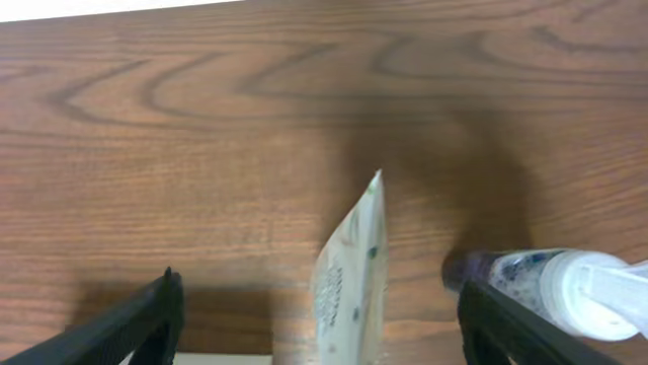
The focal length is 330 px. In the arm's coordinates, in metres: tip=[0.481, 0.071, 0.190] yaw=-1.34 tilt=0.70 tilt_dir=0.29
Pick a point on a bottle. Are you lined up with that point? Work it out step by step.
Bottle: pixel (581, 288)
Going straight down, the gripper lands at: (333, 282)
Error right in the image ≈ 0.121 m
Error up in the image ≈ 0.001 m
Image right, in the arm's axes = (cos(yaw), sin(yaw)) = (cos(-1.34), sin(-1.34)) = (0.229, -0.973)
Image up, in the arm's axes = (-sin(yaw), cos(yaw)) = (0.973, 0.229)
Move = error right × image right + error up × image up = 0.121 × (0.229, -0.973) + 0.001 × (0.973, 0.229) = (0.029, -0.118) m
Goal = tip + move = (0.481, 0.071) + (0.029, -0.118) = (0.510, -0.047) m
Length of the move = √(0.029² + (-0.118)²) = 0.122 m
Lined up (within 0.02 m)? 0.122 ≥ 0.02, so no
